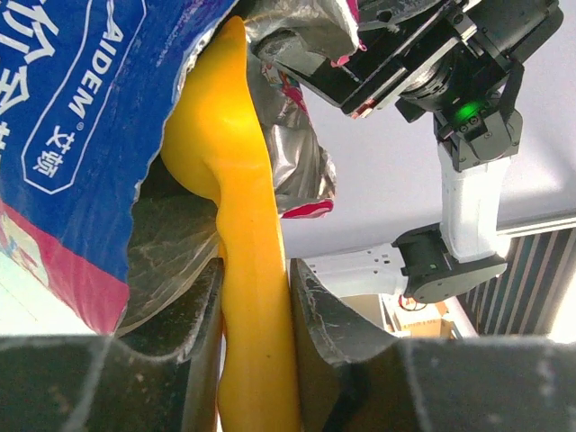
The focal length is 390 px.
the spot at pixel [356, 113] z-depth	11.4 inches
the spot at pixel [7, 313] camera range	10.0 inches
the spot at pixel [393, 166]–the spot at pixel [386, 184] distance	1.7 inches
